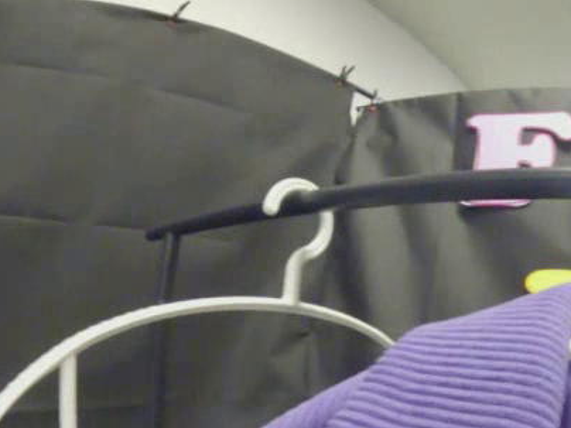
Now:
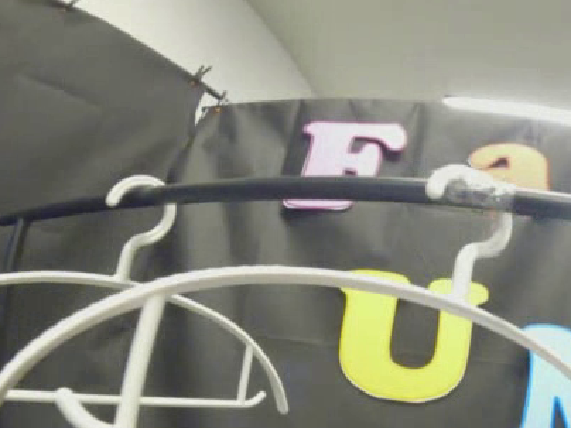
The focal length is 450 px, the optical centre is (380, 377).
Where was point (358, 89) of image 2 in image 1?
[514, 79]
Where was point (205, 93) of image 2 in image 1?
[356, 93]
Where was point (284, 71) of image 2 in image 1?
[430, 66]
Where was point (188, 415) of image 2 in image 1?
hidden
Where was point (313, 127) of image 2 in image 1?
[476, 121]
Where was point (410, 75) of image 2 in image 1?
[567, 65]
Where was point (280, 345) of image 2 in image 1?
hidden
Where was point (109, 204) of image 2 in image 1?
[267, 211]
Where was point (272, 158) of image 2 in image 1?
[440, 154]
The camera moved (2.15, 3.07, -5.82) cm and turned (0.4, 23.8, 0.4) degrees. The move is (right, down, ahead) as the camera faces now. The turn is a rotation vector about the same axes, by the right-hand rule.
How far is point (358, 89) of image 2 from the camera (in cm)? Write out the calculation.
Match in image 1: (514, 79)
Lens distortion: too large to triangulate
Depth by eye ≈ 260.0 cm
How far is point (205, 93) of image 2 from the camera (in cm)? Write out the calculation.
Match in image 1: (356, 93)
Lens distortion: too large to triangulate
Depth by eye ≈ 114.5 cm
